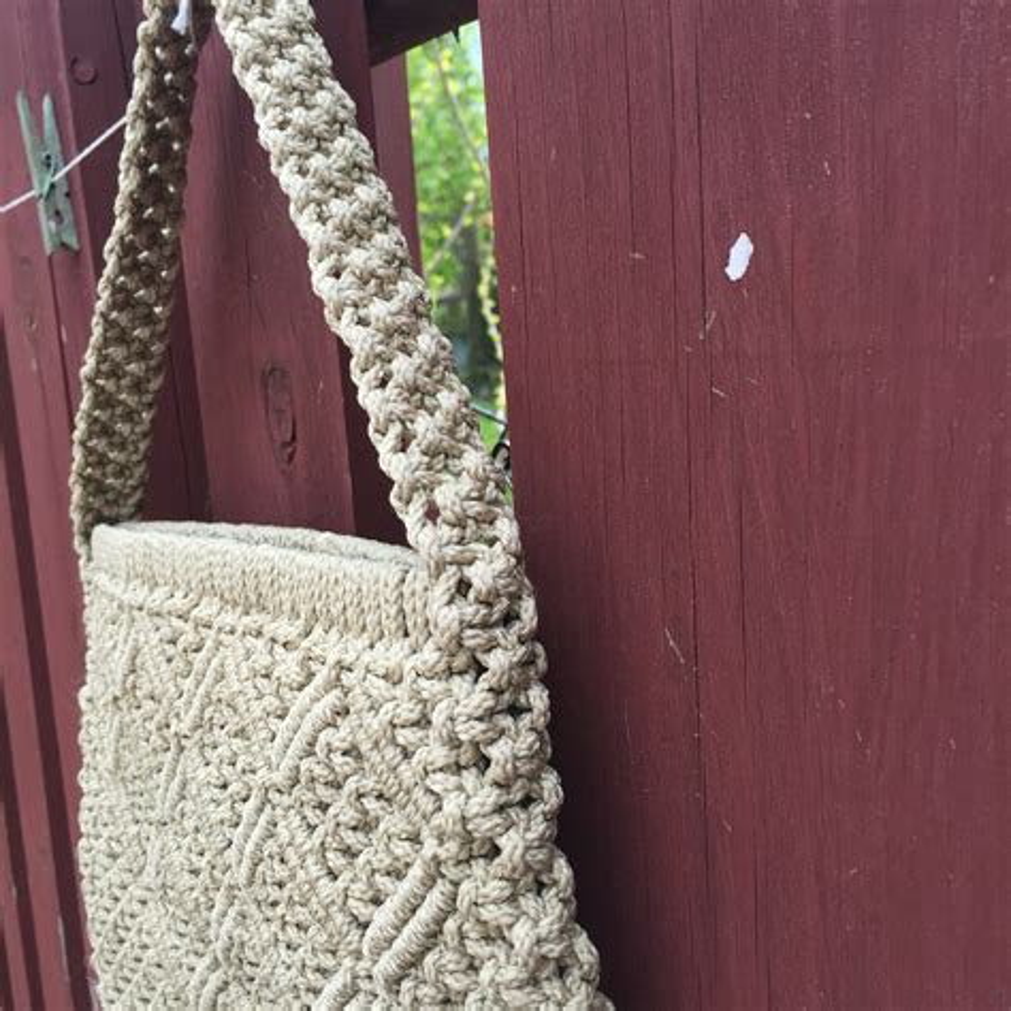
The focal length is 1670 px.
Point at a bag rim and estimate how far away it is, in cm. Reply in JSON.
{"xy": [265, 576], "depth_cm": 80.6}
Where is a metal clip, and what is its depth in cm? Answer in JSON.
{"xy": [47, 178], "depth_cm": 101.2}
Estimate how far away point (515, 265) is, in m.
0.791
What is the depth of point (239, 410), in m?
0.954
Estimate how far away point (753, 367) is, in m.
0.729
